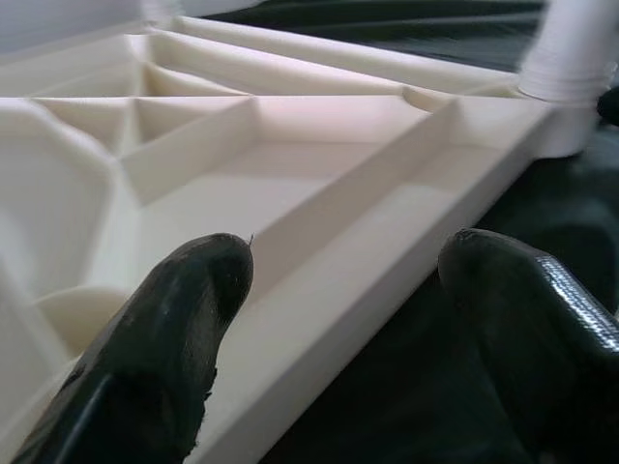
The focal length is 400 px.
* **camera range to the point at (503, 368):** 75 mm
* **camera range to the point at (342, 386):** 143 mm
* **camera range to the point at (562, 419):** 62 mm
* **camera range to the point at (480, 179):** 202 mm
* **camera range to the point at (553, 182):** 230 mm
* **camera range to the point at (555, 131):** 224 mm
